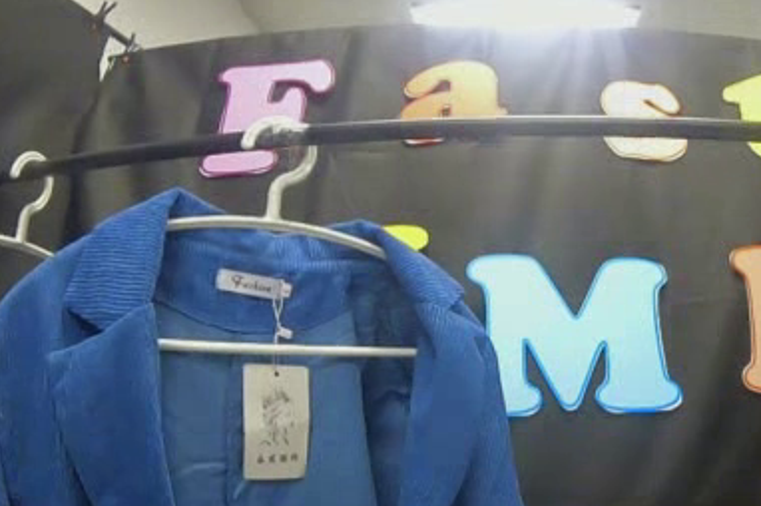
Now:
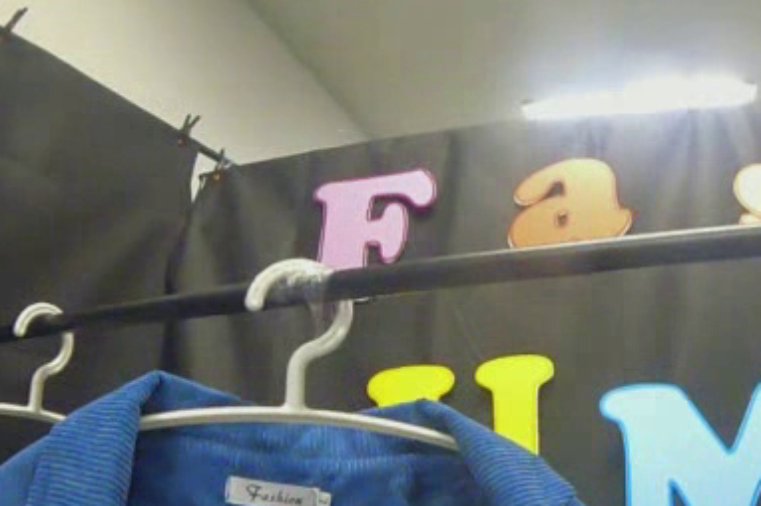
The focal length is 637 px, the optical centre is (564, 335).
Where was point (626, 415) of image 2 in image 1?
[489, 280]
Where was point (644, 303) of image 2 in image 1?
[511, 188]
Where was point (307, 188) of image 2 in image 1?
[213, 71]
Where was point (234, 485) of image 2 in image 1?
[223, 275]
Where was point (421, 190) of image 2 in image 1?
[320, 78]
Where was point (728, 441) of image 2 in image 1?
[575, 309]
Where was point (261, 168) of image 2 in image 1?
[170, 51]
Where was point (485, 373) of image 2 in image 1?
hidden
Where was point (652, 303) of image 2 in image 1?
[518, 188]
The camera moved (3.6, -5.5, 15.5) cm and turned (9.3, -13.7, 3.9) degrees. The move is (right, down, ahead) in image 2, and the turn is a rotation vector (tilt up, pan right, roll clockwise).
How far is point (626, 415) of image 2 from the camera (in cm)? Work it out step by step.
Match in image 1: (489, 280)
Lens distortion: too large to triangulate
Depth ≈ 90.6 cm
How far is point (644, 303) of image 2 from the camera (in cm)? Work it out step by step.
Match in image 1: (511, 188)
Lens distortion: too large to triangulate
Depth ≈ 102.3 cm
